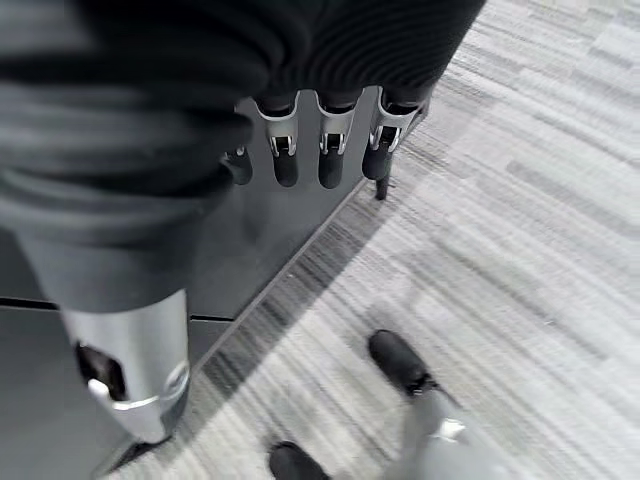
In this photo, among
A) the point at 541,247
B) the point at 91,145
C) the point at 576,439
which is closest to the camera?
the point at 91,145

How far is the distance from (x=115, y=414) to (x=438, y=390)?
558 mm

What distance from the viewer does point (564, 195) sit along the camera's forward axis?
604 mm

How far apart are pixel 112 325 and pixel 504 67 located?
923mm

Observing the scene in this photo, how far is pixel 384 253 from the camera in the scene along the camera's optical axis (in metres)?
0.65

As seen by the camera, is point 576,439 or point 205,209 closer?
point 205,209

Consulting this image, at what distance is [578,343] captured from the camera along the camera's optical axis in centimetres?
52.9

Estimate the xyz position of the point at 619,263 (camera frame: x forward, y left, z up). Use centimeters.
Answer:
(54.8, -55.3, -1.5)

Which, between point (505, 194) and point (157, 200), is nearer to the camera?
point (157, 200)

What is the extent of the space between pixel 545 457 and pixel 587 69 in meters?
0.77

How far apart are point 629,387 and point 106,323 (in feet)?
2.41

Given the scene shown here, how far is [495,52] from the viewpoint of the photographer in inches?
28.64

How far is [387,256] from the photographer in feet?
2.12

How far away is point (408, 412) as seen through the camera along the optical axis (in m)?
0.54

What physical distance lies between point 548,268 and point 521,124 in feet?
1.03

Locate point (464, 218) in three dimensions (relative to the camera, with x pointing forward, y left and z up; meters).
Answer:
(0.633, -0.321, 0.073)

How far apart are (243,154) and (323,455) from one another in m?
0.60

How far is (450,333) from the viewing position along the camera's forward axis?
580 millimetres

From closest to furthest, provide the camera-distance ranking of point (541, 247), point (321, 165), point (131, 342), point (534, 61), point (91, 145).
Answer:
point (91, 145) → point (131, 342) → point (321, 165) → point (541, 247) → point (534, 61)

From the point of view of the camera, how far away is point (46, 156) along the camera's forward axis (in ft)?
0.17

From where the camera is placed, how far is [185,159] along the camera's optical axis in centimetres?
6.0

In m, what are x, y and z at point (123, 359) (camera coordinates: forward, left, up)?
(0.073, 0.041, -0.024)

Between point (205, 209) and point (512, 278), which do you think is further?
point (512, 278)
